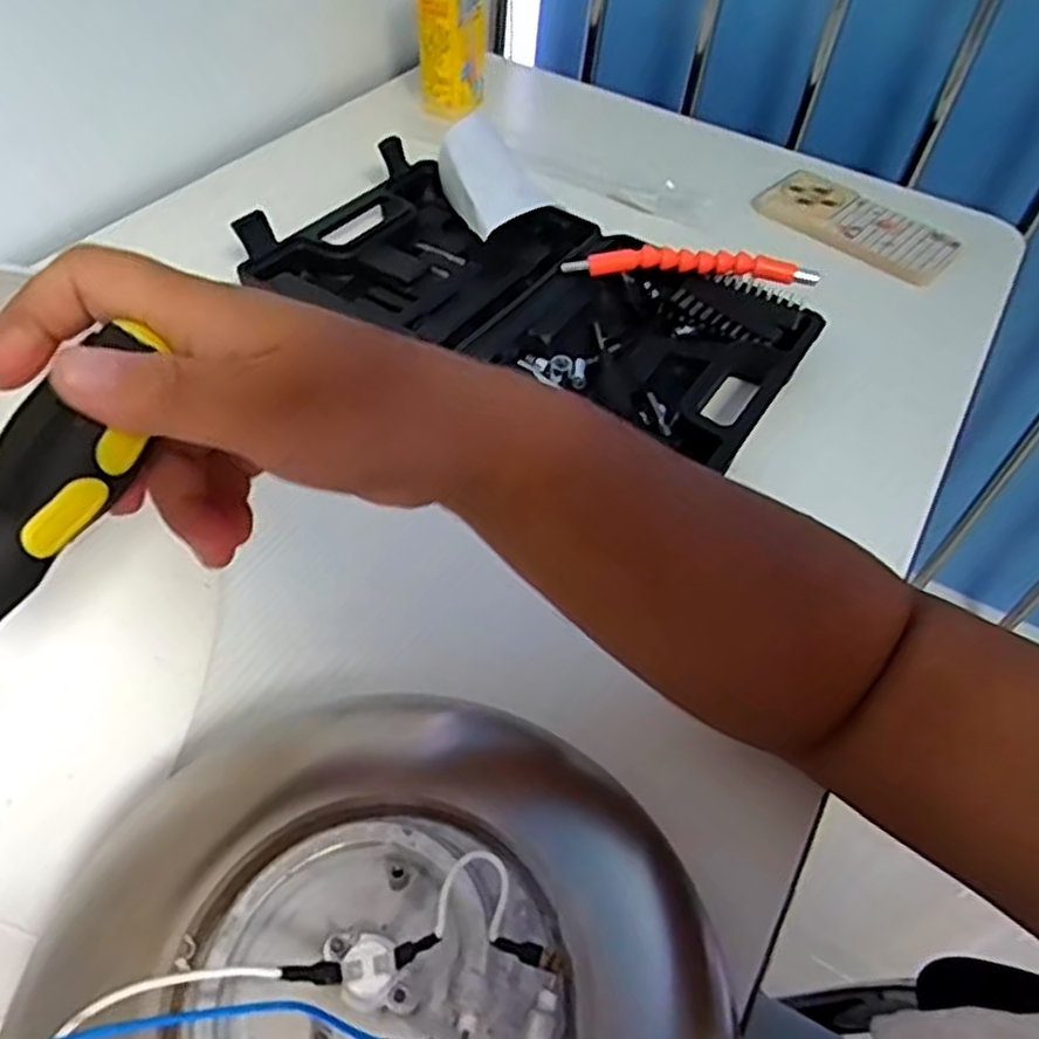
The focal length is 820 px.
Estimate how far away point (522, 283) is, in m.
0.54
